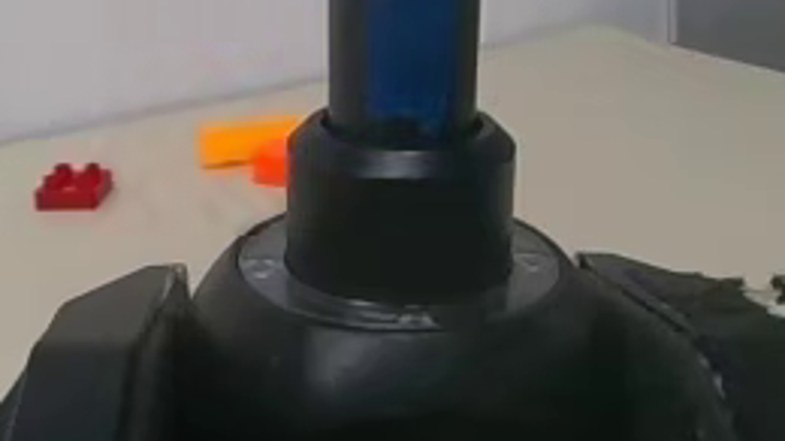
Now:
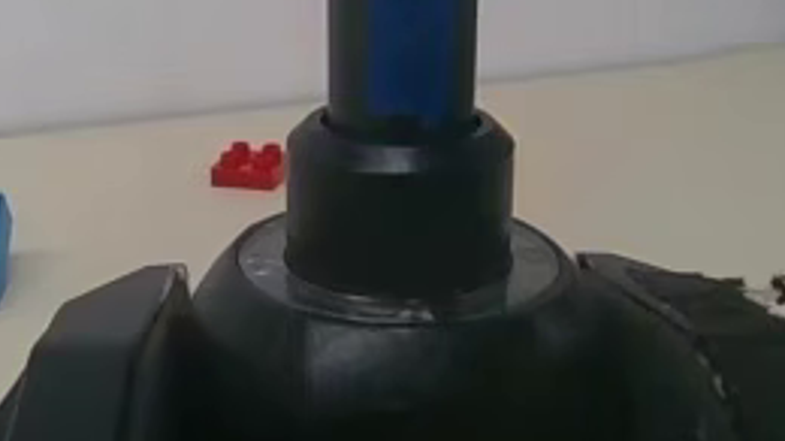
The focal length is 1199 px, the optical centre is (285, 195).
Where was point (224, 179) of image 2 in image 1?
[49, 202]
